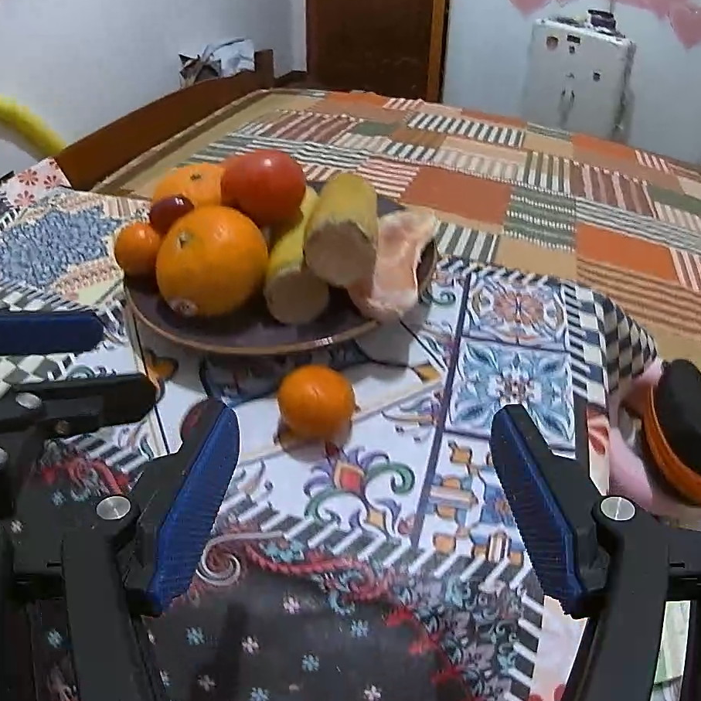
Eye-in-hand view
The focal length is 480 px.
(1) To get the patterned cloth located at <605, 215> centred in the shot as soon as possible, should the camera turn right or left?
Solution: Right.
(2) Is the patterned cloth located at <605, 215> most distant from the right or left edge of the photo?
Solution: Left.
(3) To drag the plate located at <244, 333> toward the middle of the image, which side of it do you hold, right or left?
Solution: Right.
